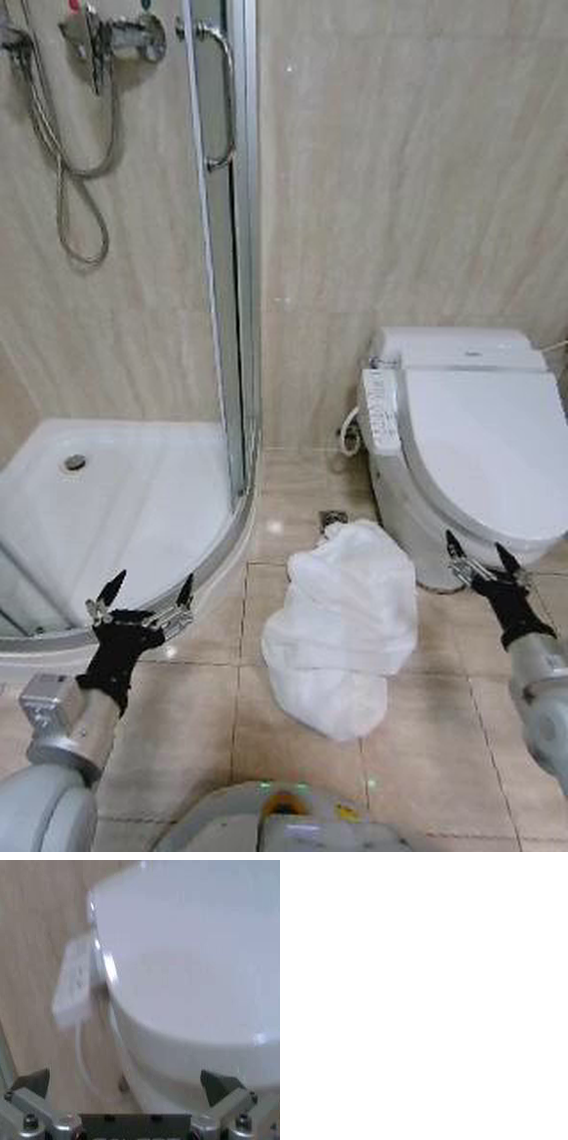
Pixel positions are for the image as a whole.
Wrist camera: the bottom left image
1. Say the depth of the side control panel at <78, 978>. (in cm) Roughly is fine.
57 cm.
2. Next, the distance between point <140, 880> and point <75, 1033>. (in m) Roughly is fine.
0.48 m.
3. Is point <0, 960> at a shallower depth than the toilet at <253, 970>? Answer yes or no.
No.
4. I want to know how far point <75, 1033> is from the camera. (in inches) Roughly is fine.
39 in.
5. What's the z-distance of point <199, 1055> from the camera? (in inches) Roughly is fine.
13 in.
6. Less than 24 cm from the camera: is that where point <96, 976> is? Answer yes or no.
No.
